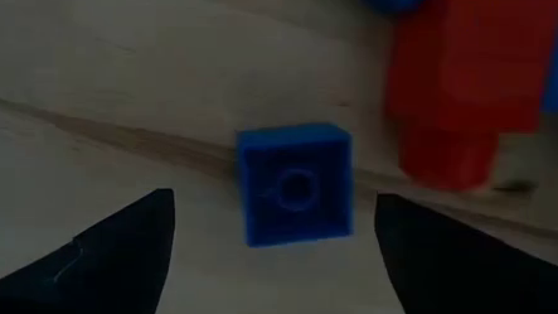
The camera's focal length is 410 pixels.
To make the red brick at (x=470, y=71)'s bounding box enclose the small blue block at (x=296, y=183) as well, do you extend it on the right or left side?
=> left
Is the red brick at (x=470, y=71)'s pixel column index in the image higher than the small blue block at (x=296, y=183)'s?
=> yes
